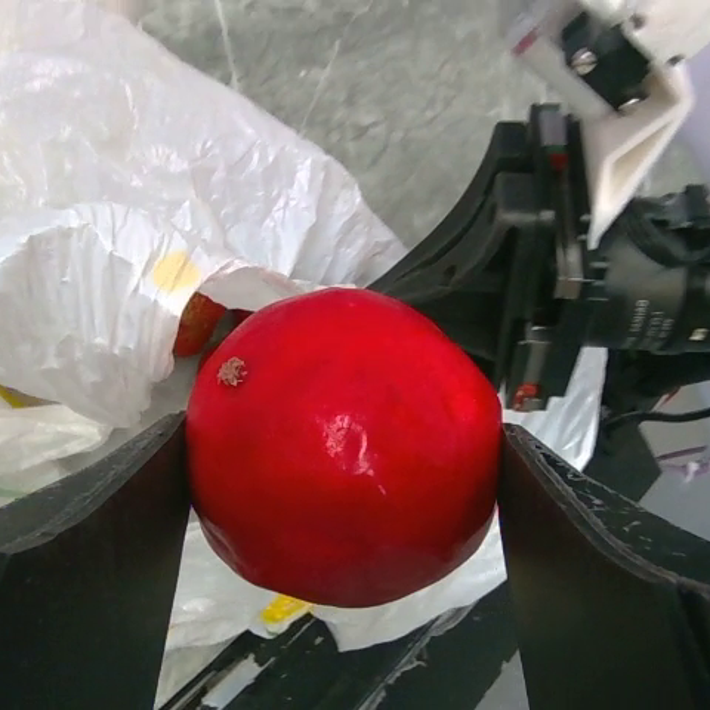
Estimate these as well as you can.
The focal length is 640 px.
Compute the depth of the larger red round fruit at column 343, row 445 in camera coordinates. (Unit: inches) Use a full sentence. From where the picture was taken, the larger red round fruit at column 343, row 445 is about 4.7 inches away.
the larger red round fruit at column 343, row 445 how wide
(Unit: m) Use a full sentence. The larger red round fruit at column 343, row 445 has a width of 0.064 meters.
